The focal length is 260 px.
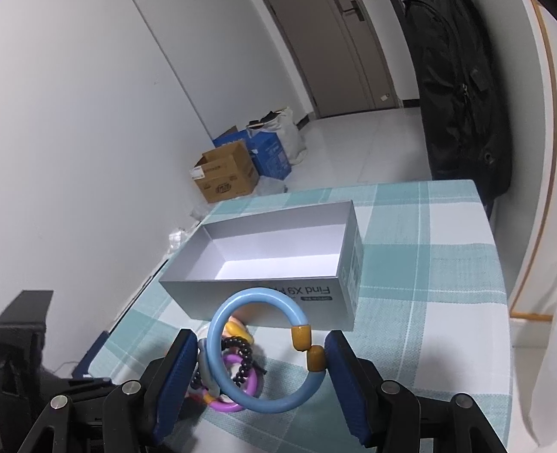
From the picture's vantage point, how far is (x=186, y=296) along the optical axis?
0.24 m

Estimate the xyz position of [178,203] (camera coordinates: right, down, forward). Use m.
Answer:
(-0.496, -0.127, 1.260)

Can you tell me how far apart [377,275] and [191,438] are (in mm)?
218

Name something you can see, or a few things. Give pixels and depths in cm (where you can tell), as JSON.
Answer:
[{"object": "box", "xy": [268, 260], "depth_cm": 30.8}, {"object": "blue bangle", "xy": [262, 354]}, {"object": "black bag", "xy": [461, 84]}]

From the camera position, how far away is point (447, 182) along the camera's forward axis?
30.4 centimetres

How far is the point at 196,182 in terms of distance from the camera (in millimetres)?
1270

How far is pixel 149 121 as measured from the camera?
1.10m

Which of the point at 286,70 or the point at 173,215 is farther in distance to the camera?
the point at 286,70

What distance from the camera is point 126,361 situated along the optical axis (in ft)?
0.81

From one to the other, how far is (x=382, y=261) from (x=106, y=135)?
45.77 inches

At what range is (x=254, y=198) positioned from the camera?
473 mm

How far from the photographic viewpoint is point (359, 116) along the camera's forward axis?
219.4 cm

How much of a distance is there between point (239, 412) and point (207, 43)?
6.196 ft

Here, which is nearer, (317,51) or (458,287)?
(458,287)

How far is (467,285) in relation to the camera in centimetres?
17.9

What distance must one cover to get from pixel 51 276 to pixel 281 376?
3.325ft

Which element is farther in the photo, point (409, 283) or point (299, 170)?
point (299, 170)

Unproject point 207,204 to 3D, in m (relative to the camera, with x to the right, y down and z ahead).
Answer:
(-0.357, -0.115, 1.306)
